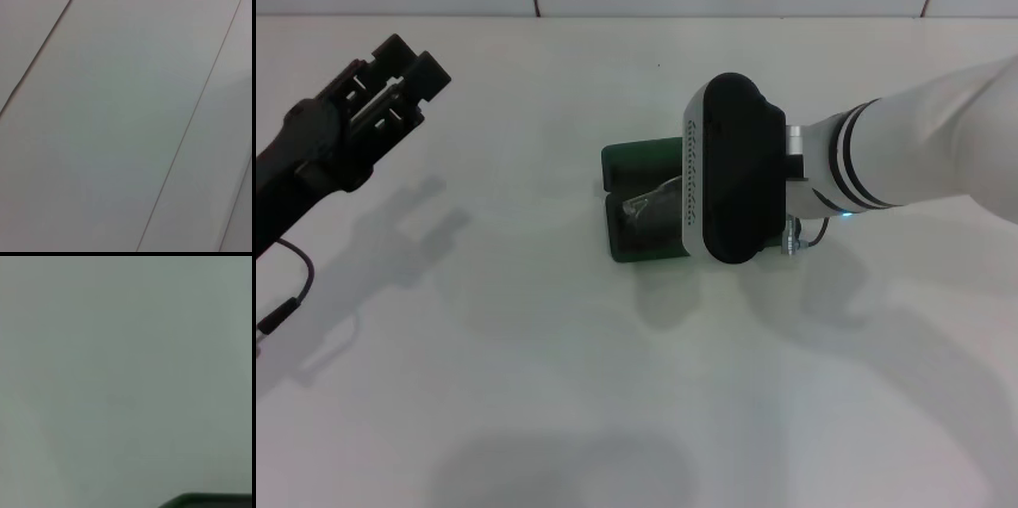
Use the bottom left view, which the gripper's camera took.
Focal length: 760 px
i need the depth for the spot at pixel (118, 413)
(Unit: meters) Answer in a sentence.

The depth of the spot at pixel (118, 413) is 0.245 m.

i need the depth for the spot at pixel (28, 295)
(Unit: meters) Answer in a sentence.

The depth of the spot at pixel (28, 295) is 0.246 m.

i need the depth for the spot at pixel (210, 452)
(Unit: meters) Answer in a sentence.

The depth of the spot at pixel (210, 452) is 0.253 m.

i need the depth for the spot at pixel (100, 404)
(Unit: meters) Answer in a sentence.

The depth of the spot at pixel (100, 404) is 0.243 m.

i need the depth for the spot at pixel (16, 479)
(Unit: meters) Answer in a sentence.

The depth of the spot at pixel (16, 479) is 0.219 m.

